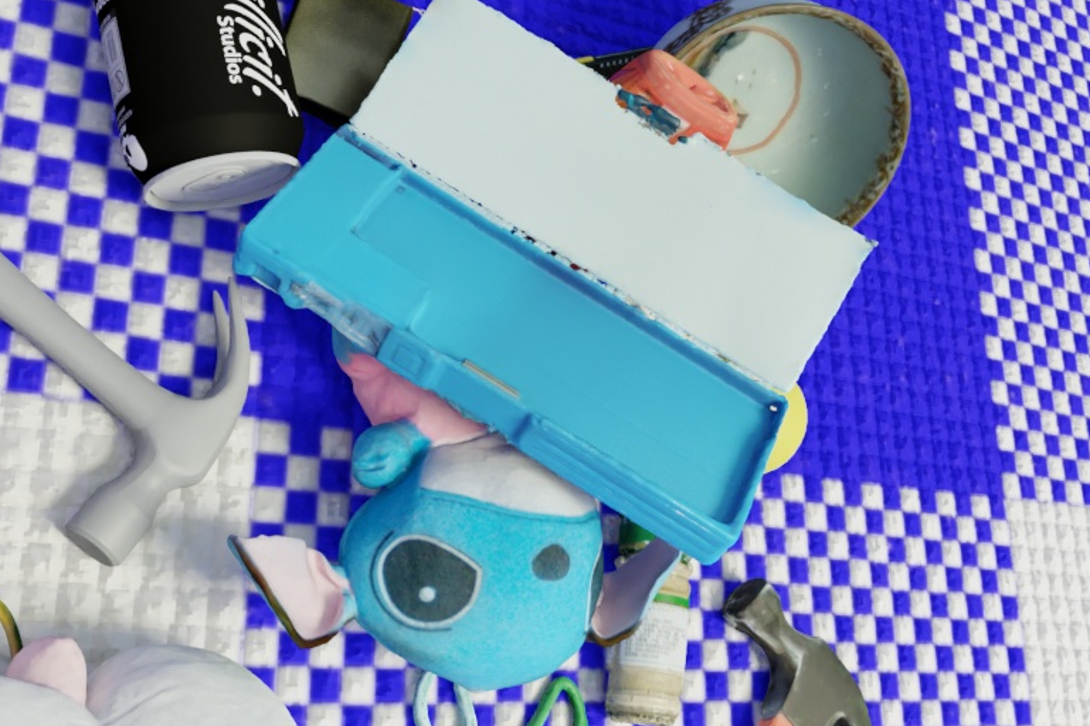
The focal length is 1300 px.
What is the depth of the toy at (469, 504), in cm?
59.2
